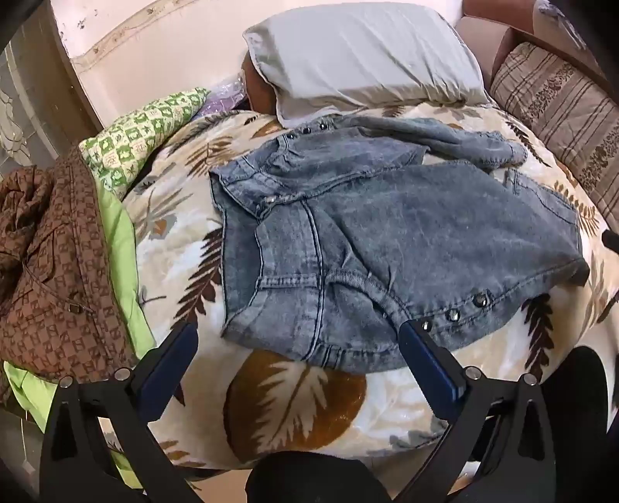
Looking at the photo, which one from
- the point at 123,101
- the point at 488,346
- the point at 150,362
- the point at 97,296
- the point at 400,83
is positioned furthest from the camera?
the point at 123,101

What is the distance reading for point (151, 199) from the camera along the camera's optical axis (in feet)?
1.245

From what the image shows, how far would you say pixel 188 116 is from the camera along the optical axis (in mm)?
536

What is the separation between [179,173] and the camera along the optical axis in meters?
0.409

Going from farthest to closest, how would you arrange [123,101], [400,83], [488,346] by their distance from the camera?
[123,101], [400,83], [488,346]

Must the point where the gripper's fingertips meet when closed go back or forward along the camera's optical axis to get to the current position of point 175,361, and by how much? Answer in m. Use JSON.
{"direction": "back", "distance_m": 0.049}

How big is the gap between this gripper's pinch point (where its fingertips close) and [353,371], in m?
0.082

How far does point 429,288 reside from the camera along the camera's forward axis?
7.28 inches

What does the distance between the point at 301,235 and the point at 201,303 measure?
12.9 cm

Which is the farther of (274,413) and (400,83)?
(400,83)

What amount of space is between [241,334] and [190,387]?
9.4cm

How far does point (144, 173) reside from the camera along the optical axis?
0.486 m

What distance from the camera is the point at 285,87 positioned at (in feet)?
1.388

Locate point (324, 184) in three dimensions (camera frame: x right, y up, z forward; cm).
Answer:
(3.4, 8.8, 29.7)

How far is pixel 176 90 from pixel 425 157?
3.035 feet

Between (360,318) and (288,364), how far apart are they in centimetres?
7.2

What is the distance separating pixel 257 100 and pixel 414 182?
20.89 inches

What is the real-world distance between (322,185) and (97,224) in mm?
320

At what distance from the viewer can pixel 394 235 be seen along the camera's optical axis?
0.735 feet

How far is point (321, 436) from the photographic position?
0.156 metres

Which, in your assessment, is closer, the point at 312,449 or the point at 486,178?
the point at 312,449

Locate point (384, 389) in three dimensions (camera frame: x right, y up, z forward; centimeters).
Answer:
(7.1, -11.2, 16.1)

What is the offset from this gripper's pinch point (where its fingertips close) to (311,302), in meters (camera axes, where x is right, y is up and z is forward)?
(0.011, -0.008, 0.068)

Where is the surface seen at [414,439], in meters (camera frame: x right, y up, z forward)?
(0.101, -0.162, 0.139)

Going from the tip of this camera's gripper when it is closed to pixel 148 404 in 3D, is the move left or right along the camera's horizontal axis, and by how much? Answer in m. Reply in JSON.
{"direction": "left", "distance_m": 0.051}

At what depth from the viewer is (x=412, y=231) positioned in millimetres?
227
